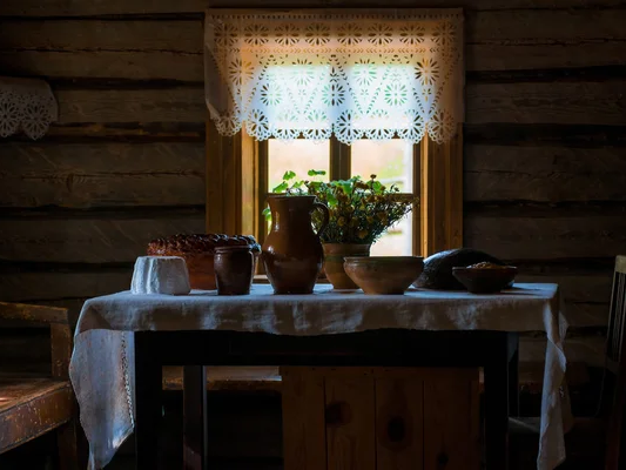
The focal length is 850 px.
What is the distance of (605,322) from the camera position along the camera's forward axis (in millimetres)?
4482

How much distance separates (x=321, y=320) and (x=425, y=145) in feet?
7.19

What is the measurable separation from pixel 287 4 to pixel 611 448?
2.77 m

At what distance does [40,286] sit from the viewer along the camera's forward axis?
4.61 metres

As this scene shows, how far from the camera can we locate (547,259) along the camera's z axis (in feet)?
14.8

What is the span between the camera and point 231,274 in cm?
281

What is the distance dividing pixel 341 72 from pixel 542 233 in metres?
1.36

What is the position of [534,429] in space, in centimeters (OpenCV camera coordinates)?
(71, 62, 272)

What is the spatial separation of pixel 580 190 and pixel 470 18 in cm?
108

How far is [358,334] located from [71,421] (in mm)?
1736

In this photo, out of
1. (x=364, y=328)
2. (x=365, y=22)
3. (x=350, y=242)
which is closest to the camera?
(x=364, y=328)

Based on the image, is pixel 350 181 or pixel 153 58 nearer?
pixel 350 181

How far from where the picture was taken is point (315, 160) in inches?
186

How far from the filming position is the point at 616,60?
4458mm

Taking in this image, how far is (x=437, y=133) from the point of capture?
14.6ft

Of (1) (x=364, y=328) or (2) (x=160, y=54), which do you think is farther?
(2) (x=160, y=54)

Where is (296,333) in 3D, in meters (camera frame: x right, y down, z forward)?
(-0.05, 0.30, 2.59)

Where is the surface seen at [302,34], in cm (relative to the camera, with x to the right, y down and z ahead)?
(-6, -105, 444)

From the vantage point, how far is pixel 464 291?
289cm

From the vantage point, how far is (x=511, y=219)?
4512 millimetres

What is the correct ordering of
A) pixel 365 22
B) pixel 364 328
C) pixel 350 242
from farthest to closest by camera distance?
pixel 365 22 → pixel 350 242 → pixel 364 328

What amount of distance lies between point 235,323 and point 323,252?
522mm
